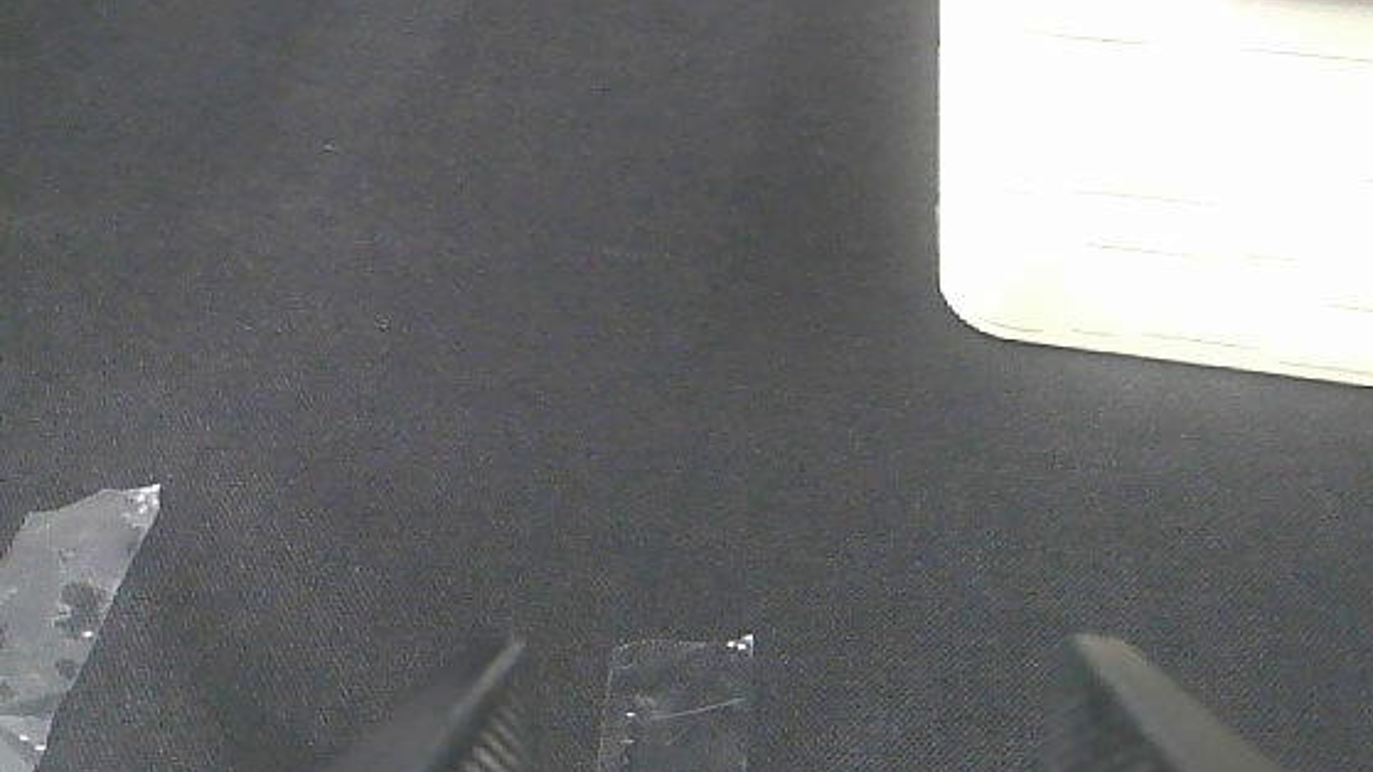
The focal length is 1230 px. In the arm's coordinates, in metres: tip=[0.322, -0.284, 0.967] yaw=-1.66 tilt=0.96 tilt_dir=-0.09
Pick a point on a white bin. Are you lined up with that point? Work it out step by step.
White bin: at (1258, 178)
Going straight down, the gripper lands: below the image
Error right in the image ≈ 0.149 m
Error up in the image ≈ 0.226 m
Image right, in the arm's axes = (cos(yaw), sin(yaw)) = (cos(-1.66), sin(-1.66)) = (-0.089, -0.996)
Image up, in the arm's axes = (-sin(yaw), cos(yaw)) = (0.996, -0.089)
Move = error right × image right + error up × image up = 0.149 × (-0.089, -0.996) + 0.226 × (0.996, -0.089) = (0.212, -0.169) m
Goal = tip + move = (0.322, -0.284) + (0.212, -0.169) = (0.534, -0.453) m
Distance to move = √(0.212² + (-0.169)²) = 0.271 m
Lined up (within 0.02 m)? 0.271 ≥ 0.02, so no
